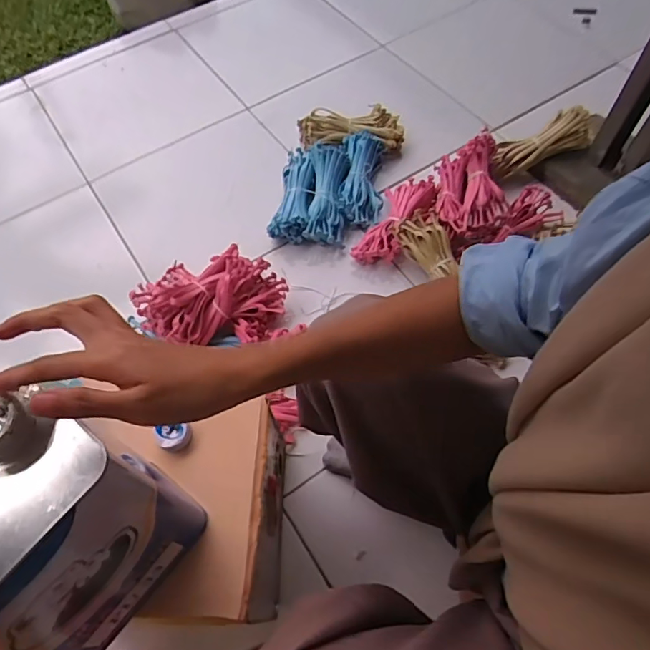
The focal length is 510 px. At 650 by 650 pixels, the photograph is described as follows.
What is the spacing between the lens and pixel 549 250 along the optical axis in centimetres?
31.5

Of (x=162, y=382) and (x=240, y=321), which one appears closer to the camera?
(x=162, y=382)

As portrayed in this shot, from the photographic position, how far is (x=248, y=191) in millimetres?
1132

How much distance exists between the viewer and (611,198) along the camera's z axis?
0.255 metres

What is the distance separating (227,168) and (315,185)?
9.47 inches

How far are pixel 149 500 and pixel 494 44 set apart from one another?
1236 millimetres

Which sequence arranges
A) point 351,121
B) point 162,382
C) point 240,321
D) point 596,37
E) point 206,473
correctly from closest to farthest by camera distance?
point 162,382, point 206,473, point 240,321, point 351,121, point 596,37

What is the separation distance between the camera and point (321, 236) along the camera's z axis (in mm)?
917

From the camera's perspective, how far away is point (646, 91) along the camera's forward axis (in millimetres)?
796

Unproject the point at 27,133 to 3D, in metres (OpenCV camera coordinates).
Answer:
(-0.664, -0.428, 1.129)

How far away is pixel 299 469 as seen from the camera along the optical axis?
0.765m

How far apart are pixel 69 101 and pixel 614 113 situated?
1190mm

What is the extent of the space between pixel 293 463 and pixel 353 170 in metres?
0.555

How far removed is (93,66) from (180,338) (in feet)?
2.779

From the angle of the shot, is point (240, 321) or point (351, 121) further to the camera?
point (351, 121)

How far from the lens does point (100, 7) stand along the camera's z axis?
176.9cm

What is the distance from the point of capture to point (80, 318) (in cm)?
31.3

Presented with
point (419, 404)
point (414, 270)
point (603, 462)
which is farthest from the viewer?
point (414, 270)

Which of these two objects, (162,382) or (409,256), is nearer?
(162,382)

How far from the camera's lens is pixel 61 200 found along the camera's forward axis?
103.0 cm

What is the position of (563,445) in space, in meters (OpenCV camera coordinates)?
(0.108, 0.055, 0.229)

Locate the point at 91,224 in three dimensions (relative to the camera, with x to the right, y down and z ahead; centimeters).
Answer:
(-49.2, -21.3, 106.9)

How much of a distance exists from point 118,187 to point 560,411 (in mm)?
1051
